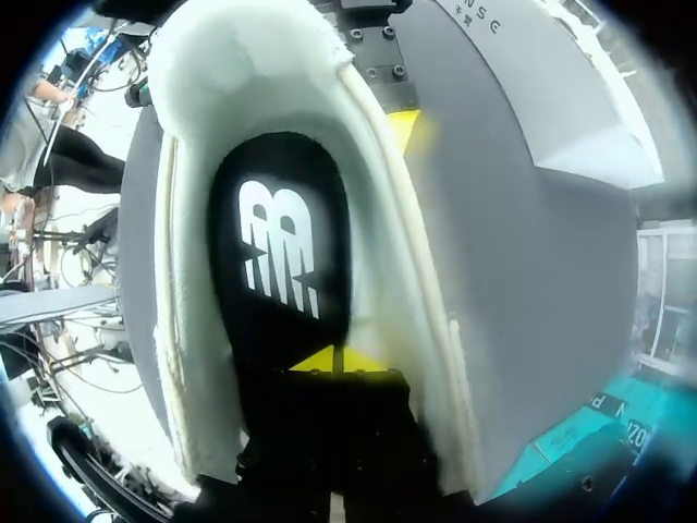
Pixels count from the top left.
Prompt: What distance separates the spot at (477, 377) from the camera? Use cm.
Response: 13.1 cm

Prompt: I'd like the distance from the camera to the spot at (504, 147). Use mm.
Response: 124 mm

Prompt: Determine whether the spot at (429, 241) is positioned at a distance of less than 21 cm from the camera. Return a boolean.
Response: True

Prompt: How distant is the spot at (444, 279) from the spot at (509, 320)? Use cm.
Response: 6.5 cm

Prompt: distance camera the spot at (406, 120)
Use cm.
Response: 8.1 cm

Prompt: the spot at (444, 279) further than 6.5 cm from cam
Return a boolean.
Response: True

